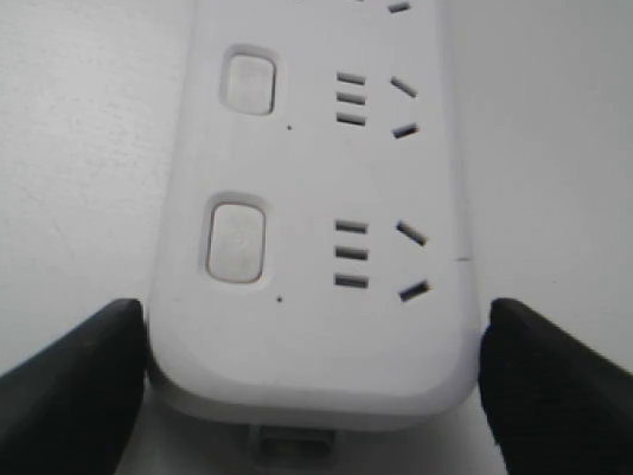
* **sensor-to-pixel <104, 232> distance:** 148 mm
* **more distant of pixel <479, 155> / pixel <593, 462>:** Pixel <479, 155>
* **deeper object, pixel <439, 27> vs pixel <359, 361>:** Pixel <439, 27>
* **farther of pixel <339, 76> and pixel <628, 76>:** Pixel <628, 76>
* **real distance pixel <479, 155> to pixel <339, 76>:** 67 mm
